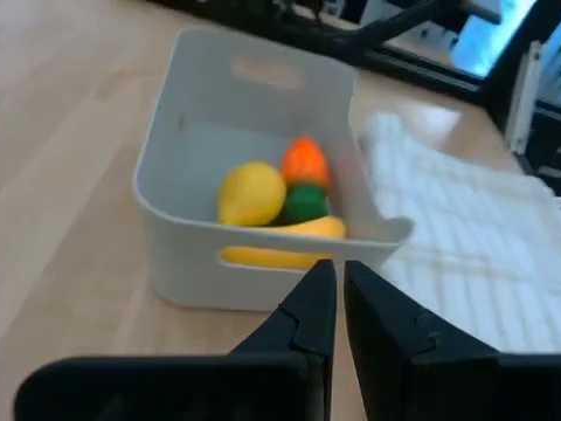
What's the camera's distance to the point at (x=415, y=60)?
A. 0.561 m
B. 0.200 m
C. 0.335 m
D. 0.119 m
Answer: A.
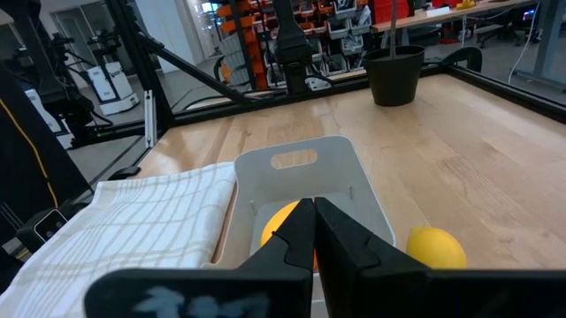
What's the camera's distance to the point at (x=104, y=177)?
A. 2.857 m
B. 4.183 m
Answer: A.
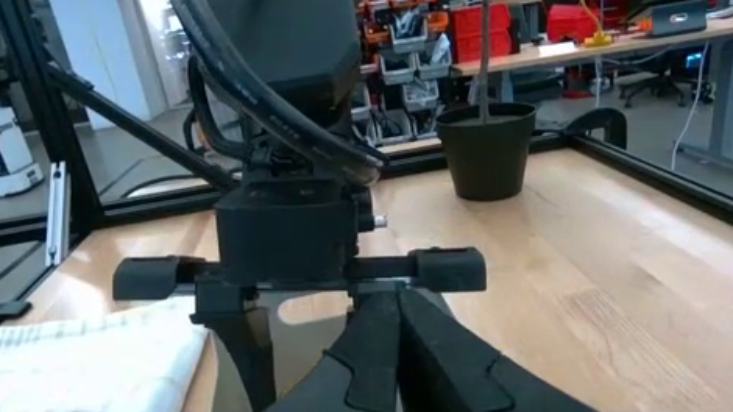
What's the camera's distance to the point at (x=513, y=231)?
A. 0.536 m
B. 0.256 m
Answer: A.
